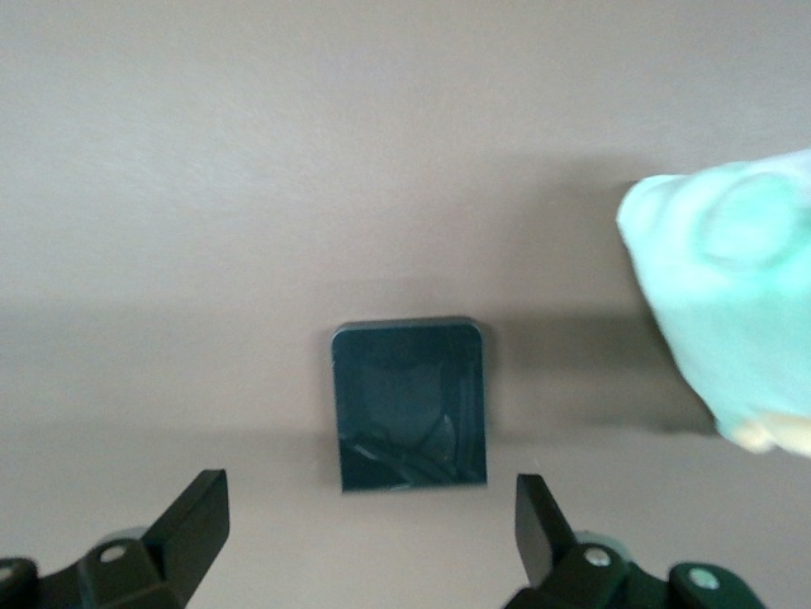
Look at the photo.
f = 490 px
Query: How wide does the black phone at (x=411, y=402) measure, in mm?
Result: 73 mm or so.
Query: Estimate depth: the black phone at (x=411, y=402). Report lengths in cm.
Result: It's about 24.0 cm away.
